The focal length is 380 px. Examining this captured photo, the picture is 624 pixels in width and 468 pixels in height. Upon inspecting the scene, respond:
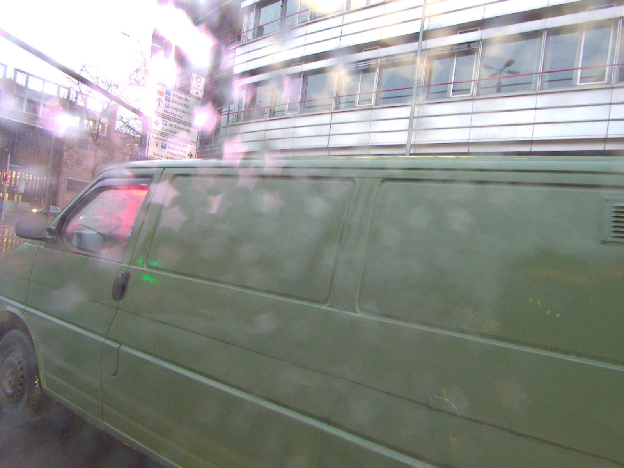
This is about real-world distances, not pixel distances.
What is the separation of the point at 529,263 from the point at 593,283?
0.69 ft

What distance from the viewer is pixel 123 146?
15.0 m

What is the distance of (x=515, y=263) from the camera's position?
1275 millimetres

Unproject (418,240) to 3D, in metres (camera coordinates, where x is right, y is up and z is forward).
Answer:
(0.35, -0.02, 1.29)

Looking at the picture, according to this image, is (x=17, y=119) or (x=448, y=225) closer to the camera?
(x=448, y=225)

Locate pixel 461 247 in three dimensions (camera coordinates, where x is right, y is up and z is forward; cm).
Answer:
(47, -4, 122)

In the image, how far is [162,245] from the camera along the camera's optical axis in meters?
2.05

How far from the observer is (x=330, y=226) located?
161 cm

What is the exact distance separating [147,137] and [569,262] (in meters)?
16.2

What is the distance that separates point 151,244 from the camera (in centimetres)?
209

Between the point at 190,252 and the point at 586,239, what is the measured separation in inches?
62.6

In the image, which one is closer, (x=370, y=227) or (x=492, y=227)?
(x=492, y=227)

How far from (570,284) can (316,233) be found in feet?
2.73

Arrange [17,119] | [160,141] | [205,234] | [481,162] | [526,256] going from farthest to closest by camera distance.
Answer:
[17,119], [160,141], [205,234], [481,162], [526,256]

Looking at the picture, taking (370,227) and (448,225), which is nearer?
(448,225)

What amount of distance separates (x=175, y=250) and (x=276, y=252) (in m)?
0.68

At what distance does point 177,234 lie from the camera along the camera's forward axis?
6.59 feet

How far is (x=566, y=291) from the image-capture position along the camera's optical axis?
1106mm

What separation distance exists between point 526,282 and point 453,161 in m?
0.49

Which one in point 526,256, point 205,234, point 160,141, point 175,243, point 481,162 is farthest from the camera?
point 160,141

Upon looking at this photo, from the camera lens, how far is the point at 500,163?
141 cm

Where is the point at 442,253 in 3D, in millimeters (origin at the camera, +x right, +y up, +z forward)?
(419, -60, 1249)

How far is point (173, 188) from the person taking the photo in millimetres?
2102
